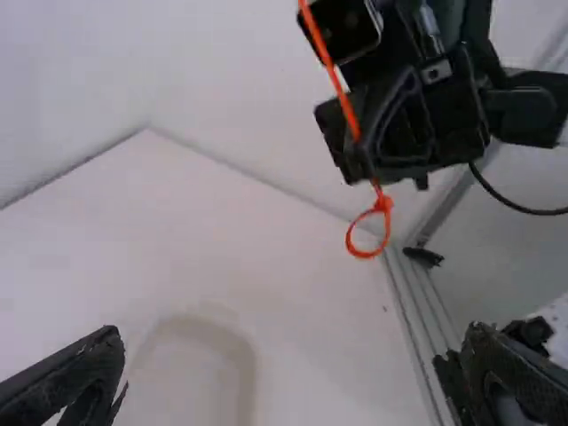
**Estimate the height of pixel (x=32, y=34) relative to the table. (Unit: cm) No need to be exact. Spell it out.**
Twenty-two centimetres.

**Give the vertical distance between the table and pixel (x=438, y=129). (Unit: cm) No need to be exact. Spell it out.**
Thirty-five centimetres.

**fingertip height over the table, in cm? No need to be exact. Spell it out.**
Twenty-nine centimetres.

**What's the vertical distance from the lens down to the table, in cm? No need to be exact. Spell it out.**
Thirty-six centimetres.

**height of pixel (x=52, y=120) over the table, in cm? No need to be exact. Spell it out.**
Ten centimetres.

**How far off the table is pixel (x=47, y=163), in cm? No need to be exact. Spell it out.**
Two centimetres.

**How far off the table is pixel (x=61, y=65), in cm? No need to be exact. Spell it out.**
Eighteen centimetres.

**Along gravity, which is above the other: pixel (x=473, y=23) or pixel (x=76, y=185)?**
Pixel (x=473, y=23).

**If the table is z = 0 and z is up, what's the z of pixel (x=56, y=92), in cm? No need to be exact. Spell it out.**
Fourteen centimetres.

